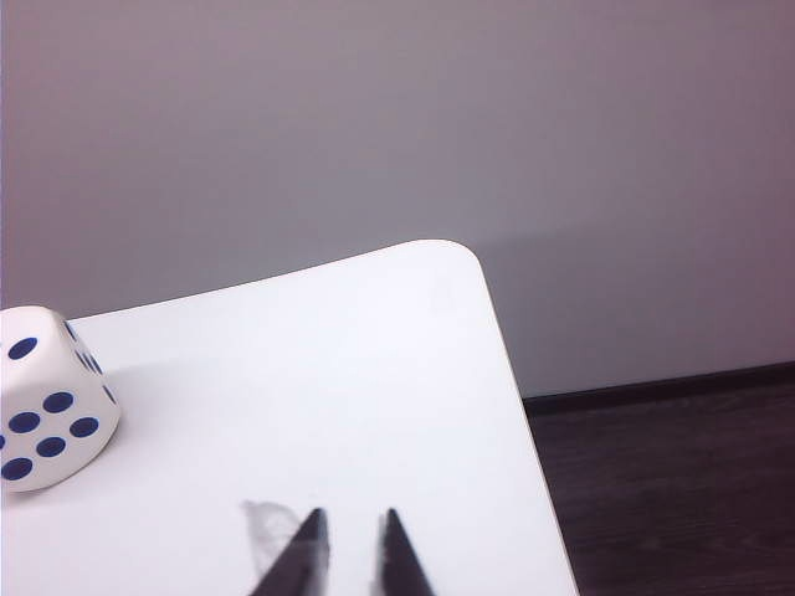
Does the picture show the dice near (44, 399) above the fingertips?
Yes.

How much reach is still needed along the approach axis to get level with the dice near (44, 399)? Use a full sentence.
The fingertips would draw level with the dice near (44, 399) after a forward move of 17.7 centimeters.

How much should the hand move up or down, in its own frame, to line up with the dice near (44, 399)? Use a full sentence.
The TCP, moving up or down in the end effector's frame to center on the dice near (44, 399), needs to go 13.5 centimeters down.

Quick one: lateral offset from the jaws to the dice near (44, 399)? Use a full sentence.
Relative to the jaws, the side-to-side position of the dice near (44, 399) is 19.8 centimeters to the left.

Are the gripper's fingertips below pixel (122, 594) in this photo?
No.

